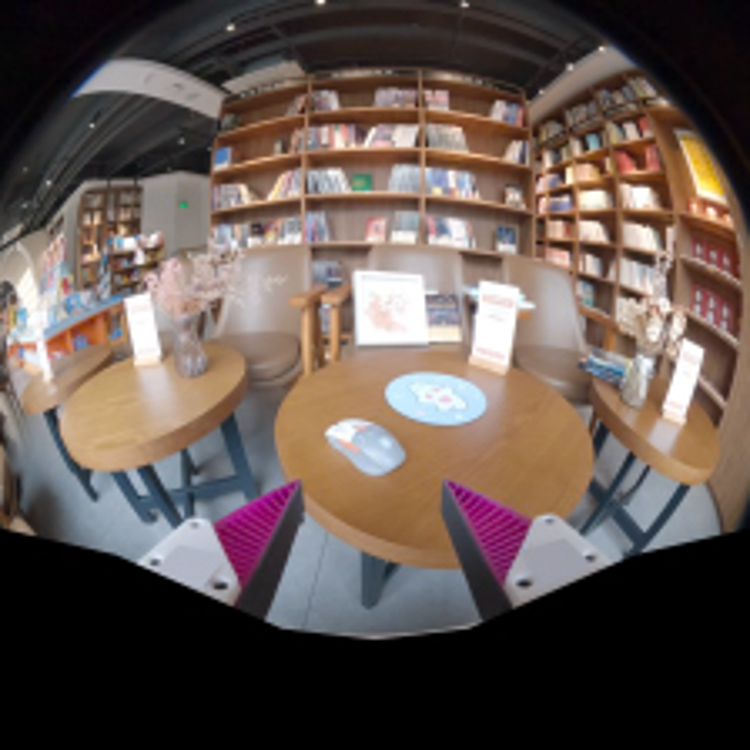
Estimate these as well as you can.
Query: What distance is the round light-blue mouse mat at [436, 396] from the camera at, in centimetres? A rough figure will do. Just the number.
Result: 57
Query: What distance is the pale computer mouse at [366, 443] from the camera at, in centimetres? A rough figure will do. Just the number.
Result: 39
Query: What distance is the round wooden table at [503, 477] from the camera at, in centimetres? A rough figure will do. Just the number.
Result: 37
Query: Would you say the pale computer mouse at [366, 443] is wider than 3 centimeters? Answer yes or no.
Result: yes
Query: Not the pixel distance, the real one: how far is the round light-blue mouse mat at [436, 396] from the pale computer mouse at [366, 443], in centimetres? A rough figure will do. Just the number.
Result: 23
